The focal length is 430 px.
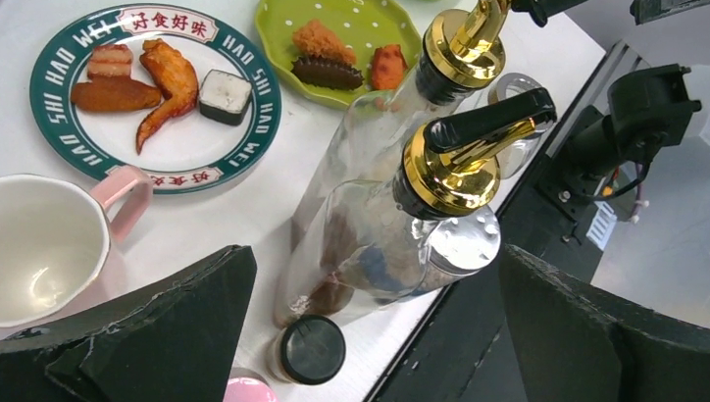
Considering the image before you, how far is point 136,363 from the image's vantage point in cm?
8.2

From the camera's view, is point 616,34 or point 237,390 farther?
point 616,34

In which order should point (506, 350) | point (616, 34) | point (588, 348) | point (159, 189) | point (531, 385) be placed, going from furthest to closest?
point (616, 34), point (506, 350), point (159, 189), point (531, 385), point (588, 348)

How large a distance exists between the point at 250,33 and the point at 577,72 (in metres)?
0.479

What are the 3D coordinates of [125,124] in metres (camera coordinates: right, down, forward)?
(-0.200, -0.067, 0.379)

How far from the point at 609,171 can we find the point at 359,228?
460 mm

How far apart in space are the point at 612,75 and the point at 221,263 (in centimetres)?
72.3

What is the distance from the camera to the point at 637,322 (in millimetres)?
77

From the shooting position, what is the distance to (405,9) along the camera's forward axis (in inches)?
21.92

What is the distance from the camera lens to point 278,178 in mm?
410

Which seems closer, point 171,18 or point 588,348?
point 588,348

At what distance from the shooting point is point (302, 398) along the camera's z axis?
0.343m

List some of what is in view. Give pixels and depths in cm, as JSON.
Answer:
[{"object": "small jar", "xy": [311, 349], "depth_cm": 25.9}, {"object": "bottles", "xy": [387, 228], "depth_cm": 18.6}]

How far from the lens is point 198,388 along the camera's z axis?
108 millimetres

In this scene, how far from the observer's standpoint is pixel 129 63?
39.5 cm

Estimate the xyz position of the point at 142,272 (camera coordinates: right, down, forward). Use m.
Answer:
(-0.168, 0.056, 0.344)

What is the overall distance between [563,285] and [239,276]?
9.5 cm

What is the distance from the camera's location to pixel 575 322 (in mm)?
88
